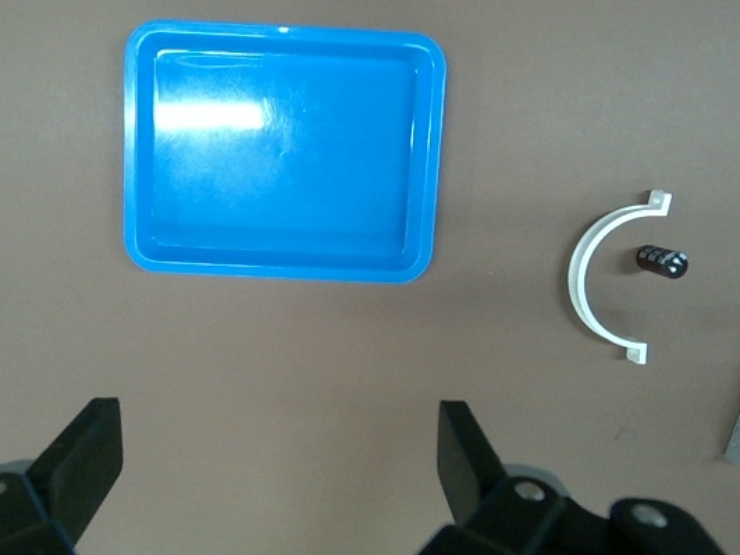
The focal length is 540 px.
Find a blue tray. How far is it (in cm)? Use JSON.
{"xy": [281, 263], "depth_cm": 59.5}
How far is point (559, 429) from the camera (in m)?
0.648
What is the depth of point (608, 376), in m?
0.640
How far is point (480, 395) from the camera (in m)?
0.640
